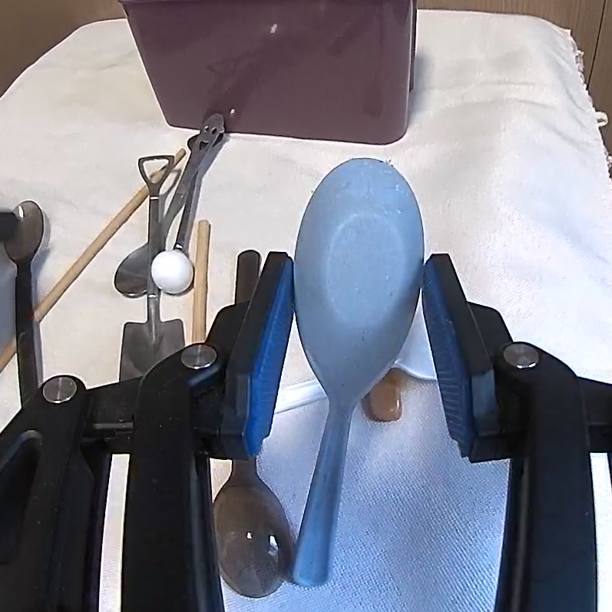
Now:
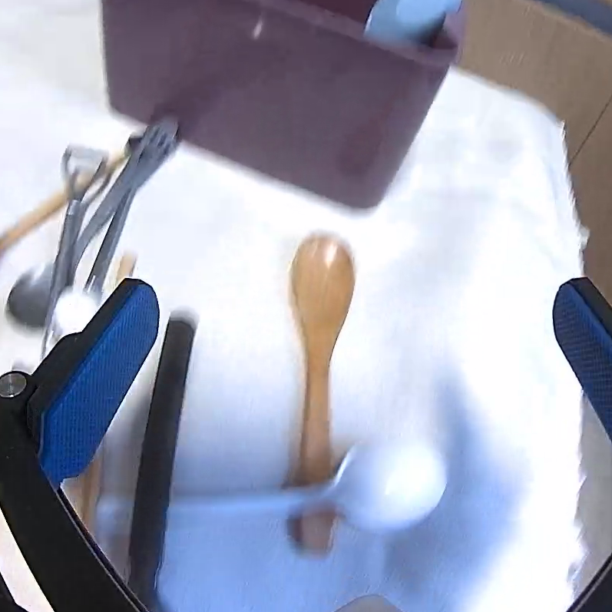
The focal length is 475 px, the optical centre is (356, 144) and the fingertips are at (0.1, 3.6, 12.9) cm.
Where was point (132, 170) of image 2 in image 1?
[195, 158]
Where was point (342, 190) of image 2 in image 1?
[373, 130]
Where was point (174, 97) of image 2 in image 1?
[218, 99]
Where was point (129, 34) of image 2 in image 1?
[166, 61]
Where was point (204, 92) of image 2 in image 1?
[240, 87]
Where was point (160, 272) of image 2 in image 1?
[233, 227]
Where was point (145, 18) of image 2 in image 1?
[175, 44]
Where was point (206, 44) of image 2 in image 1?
[231, 49]
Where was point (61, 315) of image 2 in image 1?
[156, 277]
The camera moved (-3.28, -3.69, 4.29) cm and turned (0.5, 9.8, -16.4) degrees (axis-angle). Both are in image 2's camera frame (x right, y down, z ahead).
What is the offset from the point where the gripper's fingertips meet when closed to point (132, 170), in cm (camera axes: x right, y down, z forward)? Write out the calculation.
In image 1: (195, 158)
Lens distortion: noticeable, but triangulation still works here
With the camera's turn undone = (195, 158) rotated by (-0.5, -9.8, 16.4) degrees = (101, 102)
Parallax in y = 102 - 170 = -68 px
Pixels from centre = 102 - 144 = -42 px
Depth = (focal length * move down - pixels from centre * move ahead) / parallax = (475 * (-3.69) - (-42) * 4.29) / (-68) = (-1752.75 - (-180.18)) / (-68) = -1572.57 / (-68) = 23.1 cm
Right of the camera ~ -11.8 cm
Down from the camera ~ 1.4 cm
From the fingertips = (right, down, depth) - fingertips = (-11.8, 1.4, 23.1) - (0.1, 3.6, 12.9) = (-11.9, -2.2, 10.2) cm
Between the fingers? no
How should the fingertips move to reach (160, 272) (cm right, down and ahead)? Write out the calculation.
In image 1: (233, 227)
Lens distortion: too large to triangulate
Estimated depth ~ 19.4 cm
Right of the camera ~ -8.7 cm
Down from the camera ~ 5.7 cm
From the fingertips = (right, down, depth) - fingertips = (-8.7, 5.7, 19.4) - (0.1, 3.6, 12.9) = (-8.8, 2.1, 6.5) cm
Between the fingers? no
